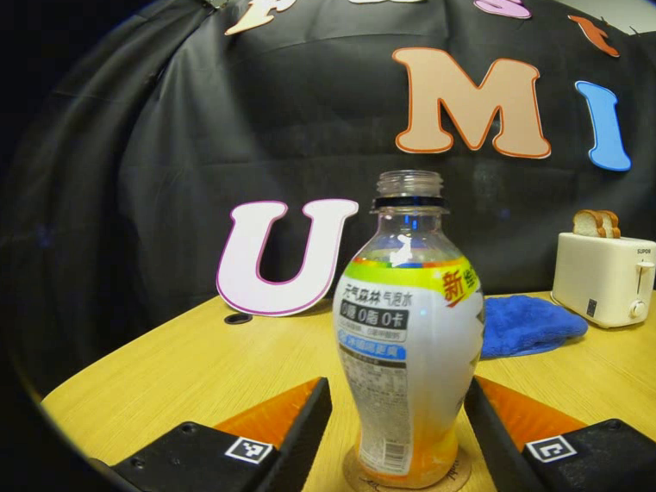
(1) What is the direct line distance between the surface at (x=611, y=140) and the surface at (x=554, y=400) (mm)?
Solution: 705 mm
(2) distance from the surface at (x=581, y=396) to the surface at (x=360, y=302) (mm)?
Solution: 264 mm
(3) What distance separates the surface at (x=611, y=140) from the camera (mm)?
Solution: 354 mm
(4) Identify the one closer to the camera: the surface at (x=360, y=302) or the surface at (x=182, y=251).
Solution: the surface at (x=360, y=302)
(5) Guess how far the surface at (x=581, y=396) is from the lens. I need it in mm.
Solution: 137 mm
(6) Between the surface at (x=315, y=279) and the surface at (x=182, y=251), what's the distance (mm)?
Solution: 377 mm
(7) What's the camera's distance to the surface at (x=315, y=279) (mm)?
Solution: 520 mm
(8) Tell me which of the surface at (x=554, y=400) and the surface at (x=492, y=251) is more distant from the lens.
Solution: the surface at (x=492, y=251)
